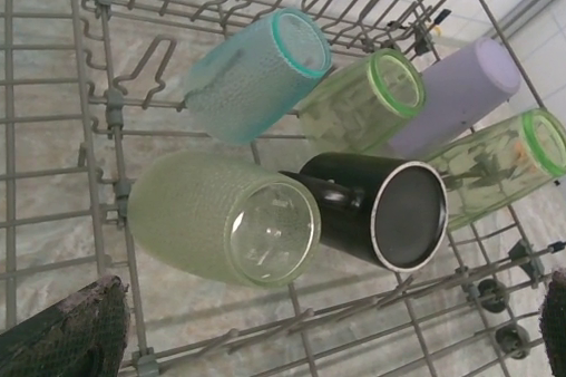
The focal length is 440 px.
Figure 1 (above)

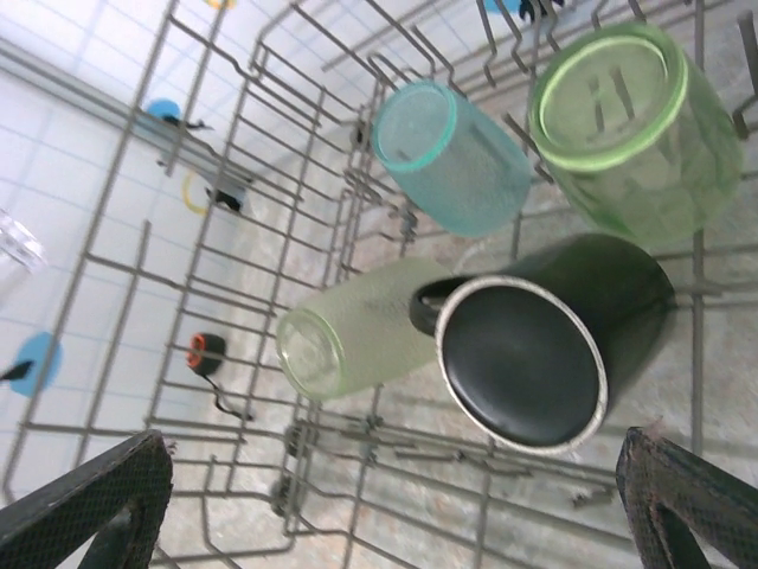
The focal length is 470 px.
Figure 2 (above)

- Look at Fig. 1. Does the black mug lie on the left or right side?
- right
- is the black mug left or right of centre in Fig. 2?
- right
